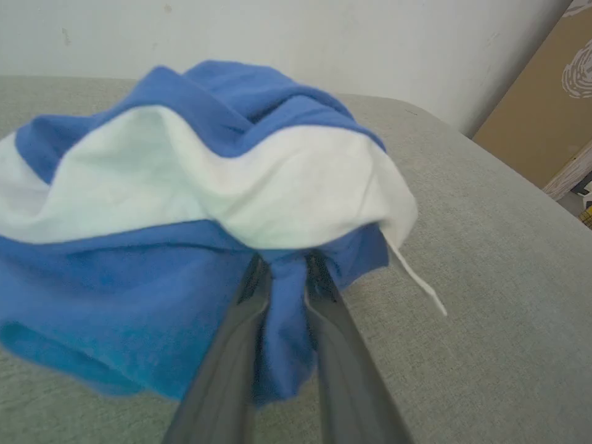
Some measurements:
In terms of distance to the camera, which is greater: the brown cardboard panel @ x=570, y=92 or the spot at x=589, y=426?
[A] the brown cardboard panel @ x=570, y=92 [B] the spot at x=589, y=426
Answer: A
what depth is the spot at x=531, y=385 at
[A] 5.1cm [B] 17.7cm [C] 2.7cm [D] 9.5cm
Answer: B
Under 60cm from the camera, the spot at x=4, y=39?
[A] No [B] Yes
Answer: B
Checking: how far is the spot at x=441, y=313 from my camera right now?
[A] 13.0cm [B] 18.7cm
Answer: B
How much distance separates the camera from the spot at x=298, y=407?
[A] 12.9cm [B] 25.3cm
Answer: A
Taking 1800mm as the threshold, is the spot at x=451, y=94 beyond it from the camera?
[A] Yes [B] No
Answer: B
